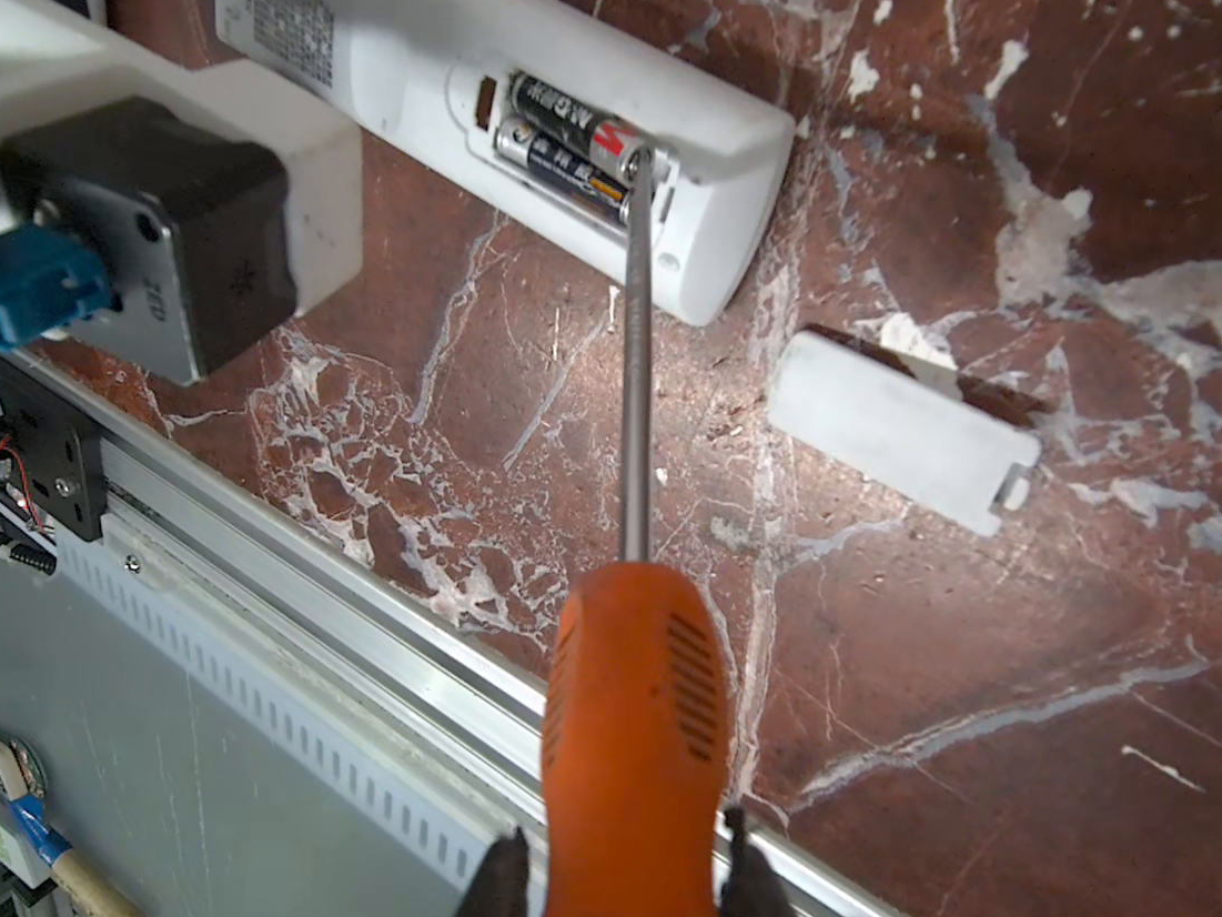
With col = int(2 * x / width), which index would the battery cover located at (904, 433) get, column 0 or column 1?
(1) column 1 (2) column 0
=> 1
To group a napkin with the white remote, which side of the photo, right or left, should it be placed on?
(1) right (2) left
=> 2
